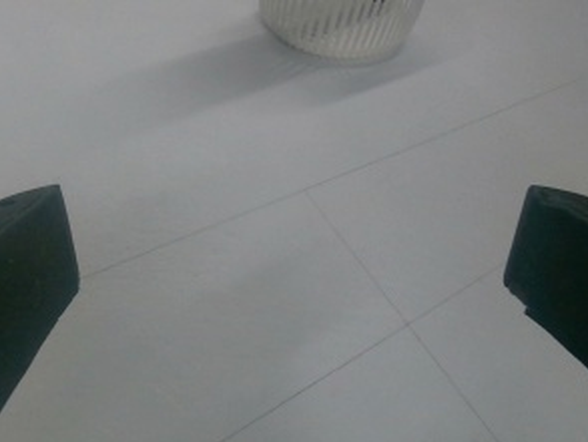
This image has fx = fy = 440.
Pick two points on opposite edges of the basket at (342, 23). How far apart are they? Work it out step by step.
Real span ≈ 10.1 cm
Edges: (271, 32), (408, 32)
Apparent span = 408 - 271 = 137 px
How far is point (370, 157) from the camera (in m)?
0.275
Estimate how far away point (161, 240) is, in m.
0.219
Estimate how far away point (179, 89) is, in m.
0.282
